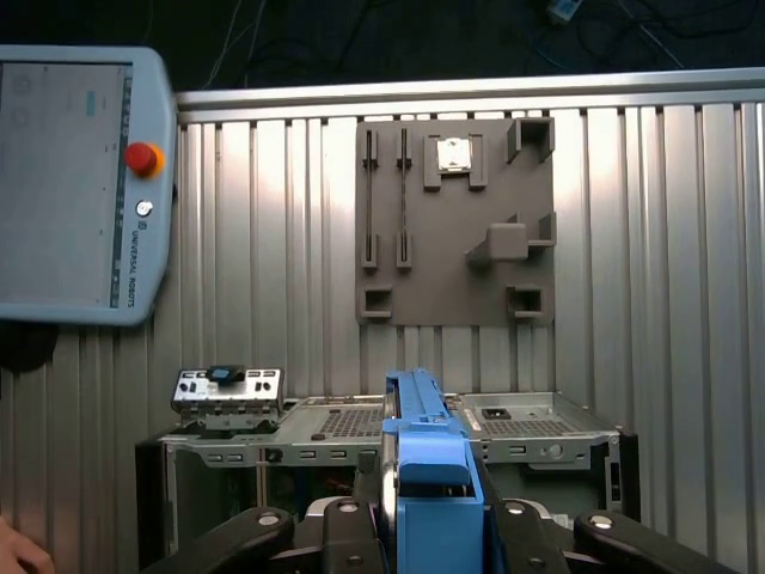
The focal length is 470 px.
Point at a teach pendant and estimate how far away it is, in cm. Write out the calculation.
Position in the image: (73, 178)
Opposite edges: (88, 47), (88, 324)
Apparent size = 324 - 47 = 277 px
Physical size ≈ 29.7 cm
Distance = focal length × physical size / apparent size = 470 × 29.7 / 277 = 50.4 cm
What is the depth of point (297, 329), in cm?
51.4
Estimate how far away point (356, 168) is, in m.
0.51
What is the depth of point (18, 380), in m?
0.53
